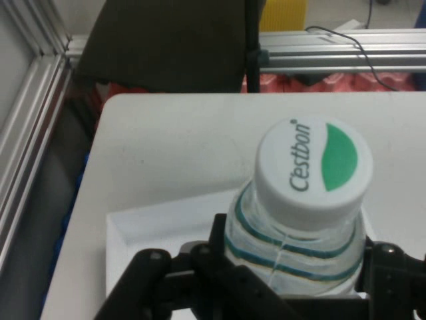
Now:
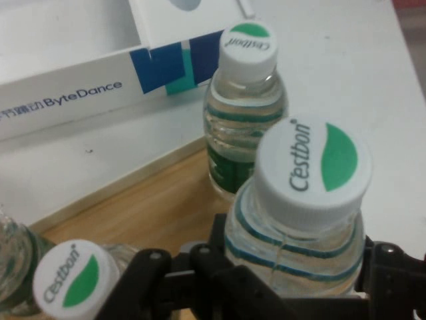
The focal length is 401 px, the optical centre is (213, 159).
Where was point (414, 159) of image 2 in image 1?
out of view
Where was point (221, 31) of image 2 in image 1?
out of view
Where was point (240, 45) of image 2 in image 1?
out of view
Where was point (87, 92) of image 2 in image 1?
out of view
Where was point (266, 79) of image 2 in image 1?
out of view
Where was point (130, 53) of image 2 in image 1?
out of view
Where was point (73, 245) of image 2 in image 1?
out of view
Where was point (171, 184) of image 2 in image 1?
out of view
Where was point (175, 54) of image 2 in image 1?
out of view
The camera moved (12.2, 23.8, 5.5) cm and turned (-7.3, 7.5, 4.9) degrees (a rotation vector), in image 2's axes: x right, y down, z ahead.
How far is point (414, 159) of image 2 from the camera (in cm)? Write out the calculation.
Match in image 1: out of view, so can't triangulate
Depth ≈ 39.0 cm
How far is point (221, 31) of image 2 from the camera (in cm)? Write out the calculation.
Match in image 1: out of view, so can't triangulate
Depth ≈ 37.5 cm
